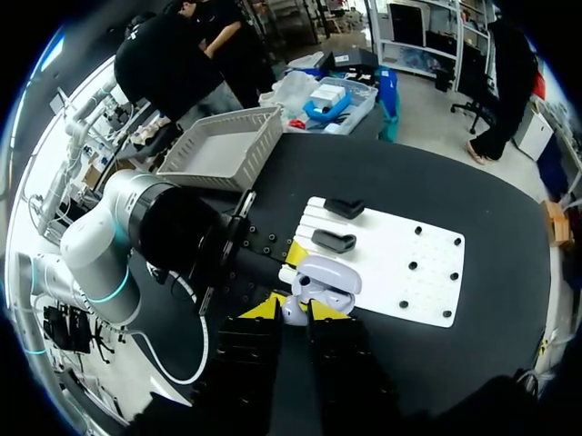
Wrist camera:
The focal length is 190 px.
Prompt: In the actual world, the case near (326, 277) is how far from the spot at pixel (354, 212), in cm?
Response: 19 cm.

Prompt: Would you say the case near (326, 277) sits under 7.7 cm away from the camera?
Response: No.

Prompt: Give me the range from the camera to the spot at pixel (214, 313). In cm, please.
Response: 31 cm.

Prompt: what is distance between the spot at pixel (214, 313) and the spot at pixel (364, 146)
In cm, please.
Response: 47 cm.

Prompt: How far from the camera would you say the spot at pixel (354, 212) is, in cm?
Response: 29 cm.

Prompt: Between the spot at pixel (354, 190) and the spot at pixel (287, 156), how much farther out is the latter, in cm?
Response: 8 cm.

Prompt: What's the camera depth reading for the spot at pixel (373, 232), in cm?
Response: 29 cm.

